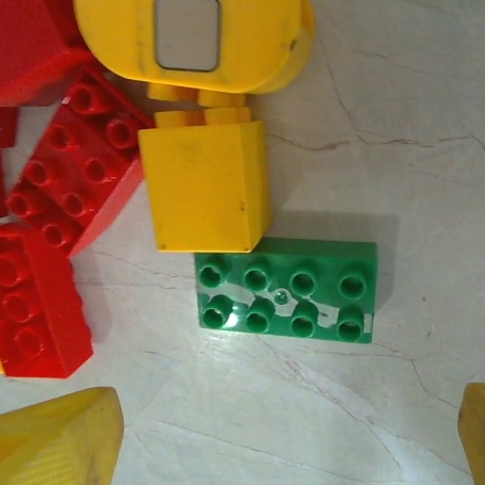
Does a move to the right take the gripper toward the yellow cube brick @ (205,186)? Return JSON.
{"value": false}

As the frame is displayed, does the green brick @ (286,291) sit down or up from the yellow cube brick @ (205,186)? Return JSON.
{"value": "down"}

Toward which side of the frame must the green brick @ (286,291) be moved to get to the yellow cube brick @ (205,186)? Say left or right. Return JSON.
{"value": "left"}

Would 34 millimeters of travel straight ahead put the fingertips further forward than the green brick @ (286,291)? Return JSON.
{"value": false}

